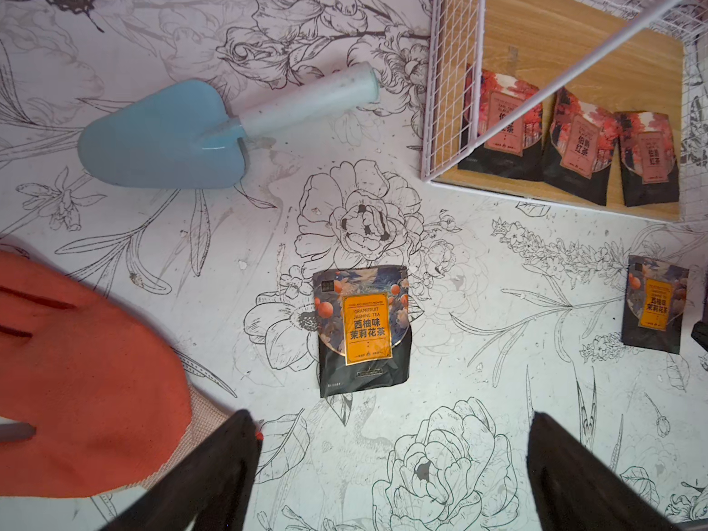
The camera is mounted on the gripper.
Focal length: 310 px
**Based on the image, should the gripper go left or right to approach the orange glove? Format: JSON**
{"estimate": "left"}

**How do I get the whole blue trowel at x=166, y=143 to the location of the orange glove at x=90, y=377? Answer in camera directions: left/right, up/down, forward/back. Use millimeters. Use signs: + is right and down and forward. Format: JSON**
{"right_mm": -36, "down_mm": 145, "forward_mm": -17}

